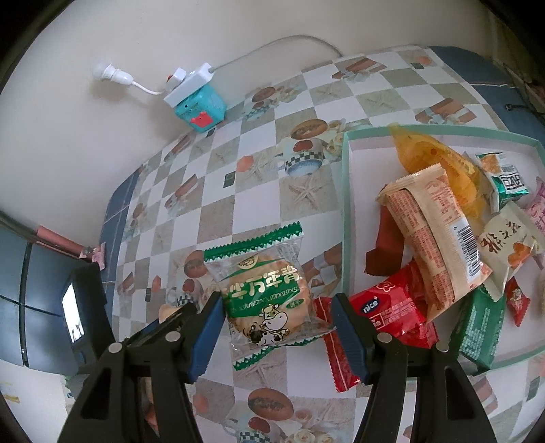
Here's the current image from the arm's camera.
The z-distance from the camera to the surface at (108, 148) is 44.5 cm.
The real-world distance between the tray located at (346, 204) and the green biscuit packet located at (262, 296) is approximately 12.2 cm.
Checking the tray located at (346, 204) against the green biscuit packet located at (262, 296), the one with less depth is the green biscuit packet.
